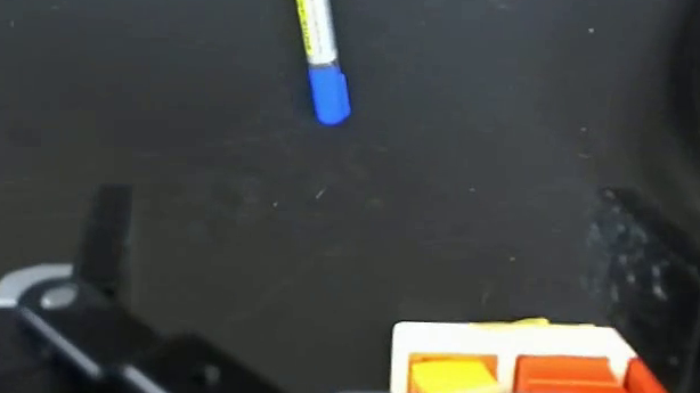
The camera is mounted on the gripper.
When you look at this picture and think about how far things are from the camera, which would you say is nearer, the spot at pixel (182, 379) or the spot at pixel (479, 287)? It's the spot at pixel (182, 379).
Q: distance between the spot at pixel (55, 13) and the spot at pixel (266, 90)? Around 13.4 centimetres, point to point.
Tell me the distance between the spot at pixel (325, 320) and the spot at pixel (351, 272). Around 4.3 centimetres, point to point.
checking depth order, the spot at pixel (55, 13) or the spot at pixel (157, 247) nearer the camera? Pretty sure it's the spot at pixel (55, 13).
